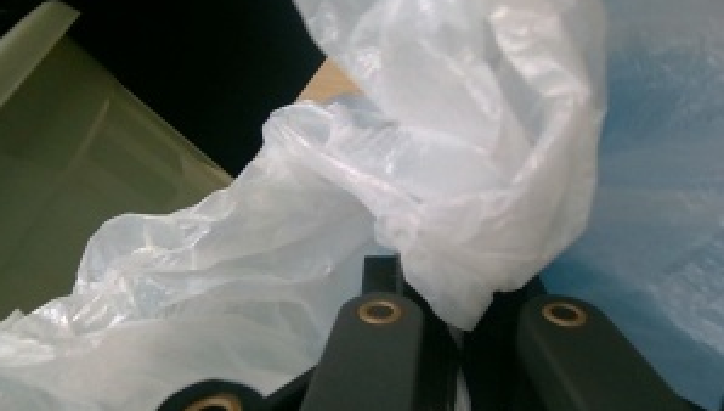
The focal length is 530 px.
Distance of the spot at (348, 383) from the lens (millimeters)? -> 59 mm.
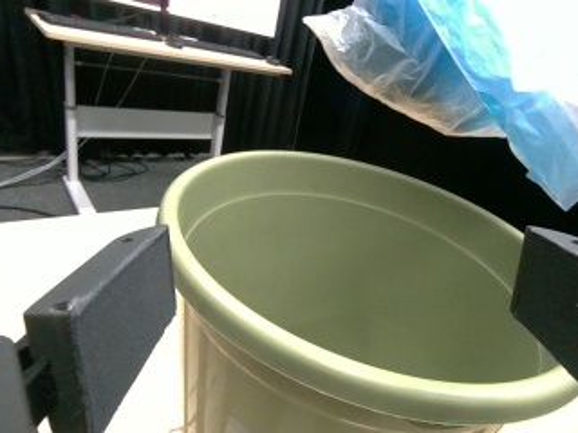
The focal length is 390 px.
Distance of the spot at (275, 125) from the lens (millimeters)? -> 2416 mm.
